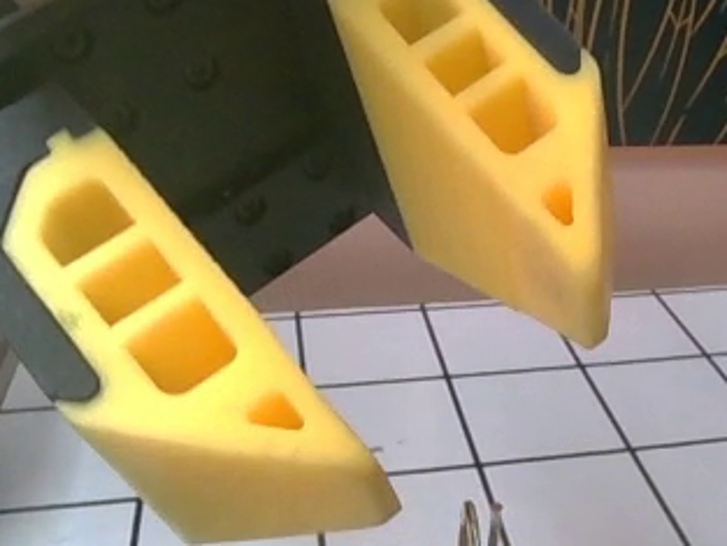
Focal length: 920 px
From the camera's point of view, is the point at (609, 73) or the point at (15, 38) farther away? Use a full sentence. Depth comparison of the point at (15, 38) and the point at (609, 73): the farther is the point at (609, 73).
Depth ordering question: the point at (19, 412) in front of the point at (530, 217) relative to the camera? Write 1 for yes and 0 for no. 0
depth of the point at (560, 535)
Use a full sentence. Measured from the camera, the point at (560, 535) is 50.6 centimeters away.
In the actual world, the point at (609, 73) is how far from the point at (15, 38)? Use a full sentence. The point at (609, 73) and the point at (15, 38) sit about 66.3 centimeters from each other.
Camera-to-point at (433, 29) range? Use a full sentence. The photo places the point at (433, 29) at a depth of 14.4 centimeters.
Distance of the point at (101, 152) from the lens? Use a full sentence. From the viewpoint of this photo, the point at (101, 152) is 13.1 centimeters away.
